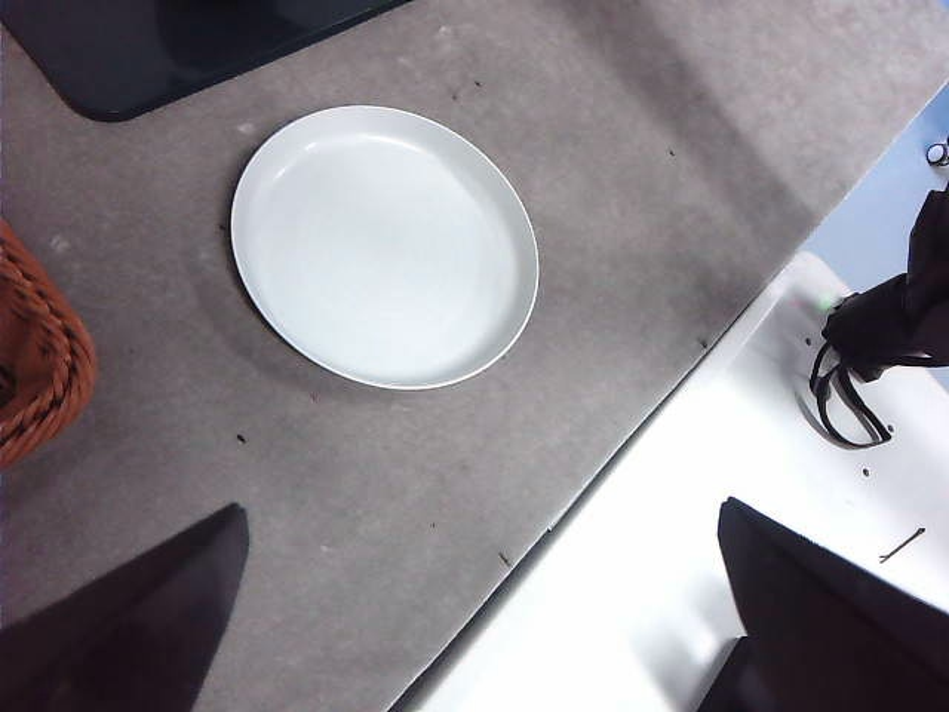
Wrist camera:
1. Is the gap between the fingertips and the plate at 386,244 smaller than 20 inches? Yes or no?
Yes.
